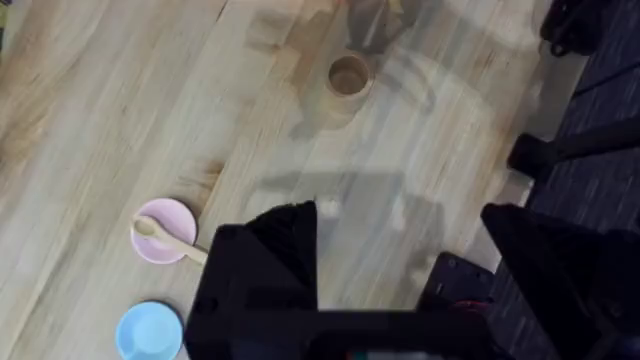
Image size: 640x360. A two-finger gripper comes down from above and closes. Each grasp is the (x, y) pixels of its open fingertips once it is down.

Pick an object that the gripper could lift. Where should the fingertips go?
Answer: [[316, 77], [378, 91]]

